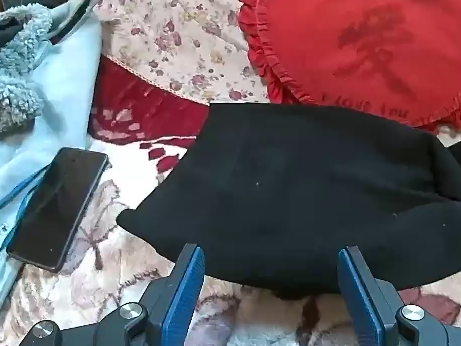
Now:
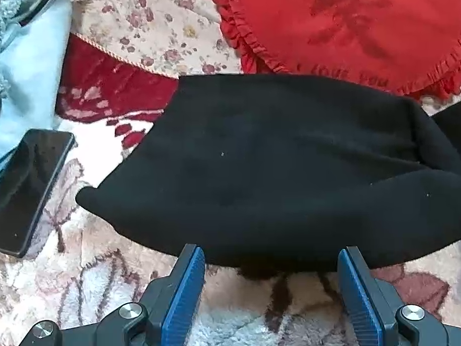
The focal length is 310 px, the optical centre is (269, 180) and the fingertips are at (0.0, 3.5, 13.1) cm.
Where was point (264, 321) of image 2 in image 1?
[295, 337]
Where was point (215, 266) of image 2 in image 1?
[249, 286]
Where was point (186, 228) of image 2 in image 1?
[219, 251]
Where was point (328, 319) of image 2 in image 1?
[353, 335]
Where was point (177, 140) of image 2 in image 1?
[209, 166]
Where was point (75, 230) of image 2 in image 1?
[113, 249]
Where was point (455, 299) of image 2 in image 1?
out of view
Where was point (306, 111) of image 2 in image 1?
[332, 144]
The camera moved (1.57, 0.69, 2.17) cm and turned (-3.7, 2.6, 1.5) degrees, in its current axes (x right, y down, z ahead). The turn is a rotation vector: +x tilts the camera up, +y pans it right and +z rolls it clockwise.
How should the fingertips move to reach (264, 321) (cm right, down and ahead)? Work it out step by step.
Match in image 1: (295, 337)
Lens distortion: too large to triangulate
Estimated depth ≈ 19.3 cm
Right of the camera ≈ -0.3 cm
Down from the camera ≈ 9.5 cm
Offset = (right, down, depth) − fingertips = (-0.3, 9.5, 19.3) − (0.0, 3.5, 13.1) = (-0.3, 6.0, 6.2) cm
Between the fingers? no
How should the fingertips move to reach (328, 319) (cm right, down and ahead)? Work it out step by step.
Match in image 1: (353, 335)
Lens distortion: too large to triangulate
Estimated depth ≈ 19.5 cm
Right of the camera ≈ 4.0 cm
Down from the camera ≈ 9.5 cm
Offset = (right, down, depth) − fingertips = (4.0, 9.5, 19.5) − (0.0, 3.5, 13.1) = (4.0, 6.0, 6.4) cm
Between the fingers? no
